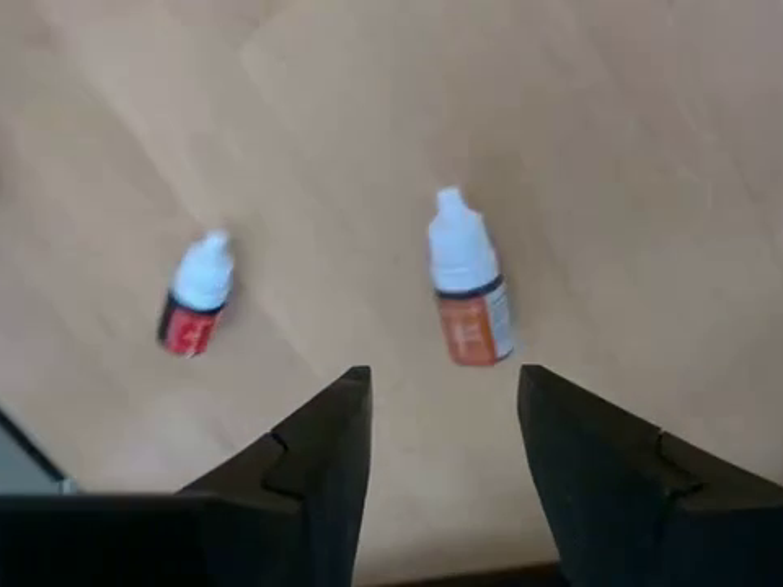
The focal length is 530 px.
In the camera image, which way does the gripper travel when it goes straight from the small bottle at (464, 263) over to the red label at (191, 326): left or right?
a) left
b) right
a

Mirror the photo across its vertical centre line. From the small bottle at (464, 263), which way is the red label at (191, 326) now, right or left?
a) left
b) right
b

